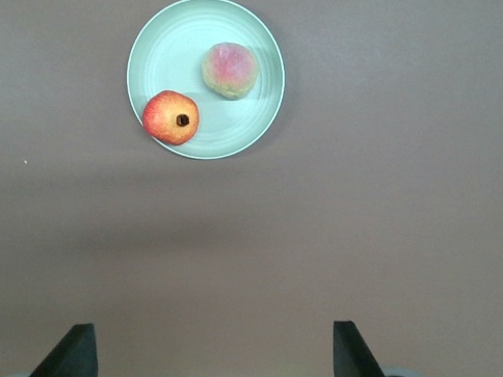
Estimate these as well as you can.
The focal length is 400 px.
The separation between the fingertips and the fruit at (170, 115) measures 15.9 in.
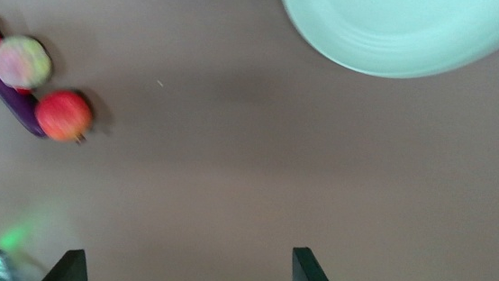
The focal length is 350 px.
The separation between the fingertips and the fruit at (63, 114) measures 16.7 in.
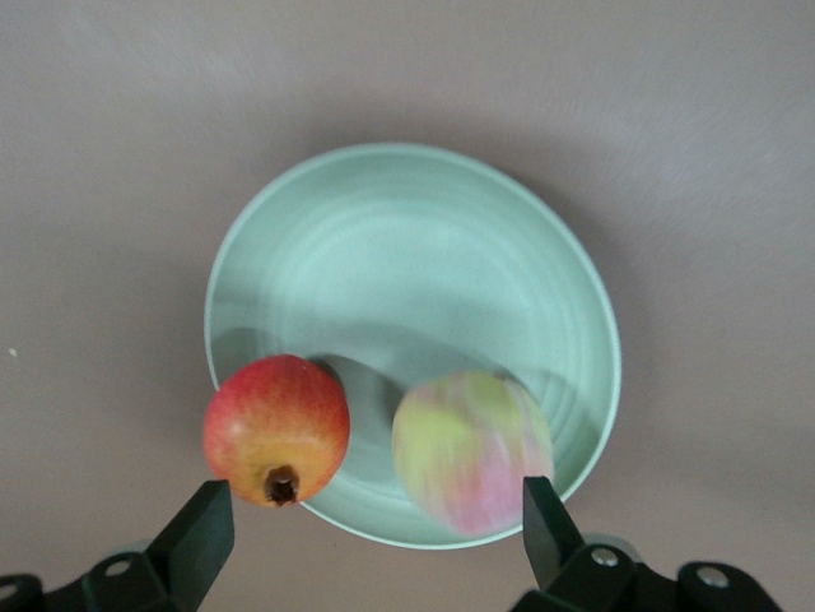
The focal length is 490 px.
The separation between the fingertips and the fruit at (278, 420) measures 3.6 in.
